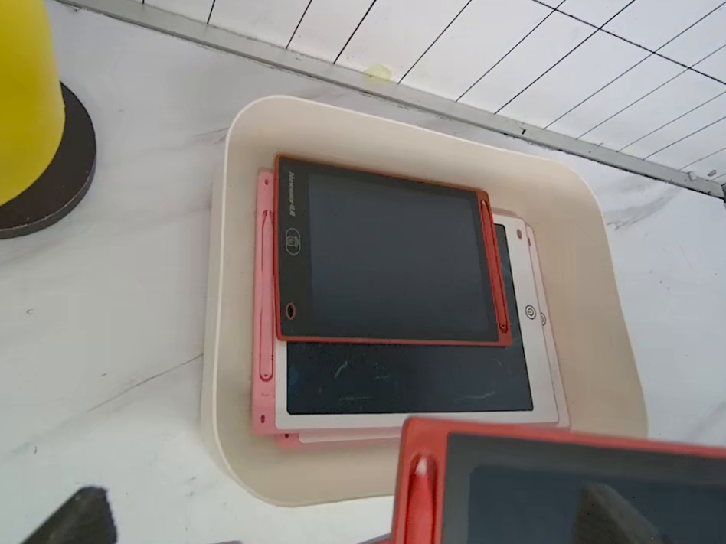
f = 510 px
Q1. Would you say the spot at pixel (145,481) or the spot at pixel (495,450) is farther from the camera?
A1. The spot at pixel (145,481).

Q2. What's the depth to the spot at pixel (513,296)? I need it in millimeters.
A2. Roughly 510 mm.

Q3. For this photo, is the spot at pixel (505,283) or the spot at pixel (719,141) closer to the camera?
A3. The spot at pixel (505,283).

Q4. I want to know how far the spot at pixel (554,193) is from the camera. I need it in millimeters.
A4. Roughly 518 mm.

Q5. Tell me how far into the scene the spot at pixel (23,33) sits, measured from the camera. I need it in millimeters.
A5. Roughly 135 mm.

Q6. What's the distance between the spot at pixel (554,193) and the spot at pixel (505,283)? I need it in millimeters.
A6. Roughly 98 mm.

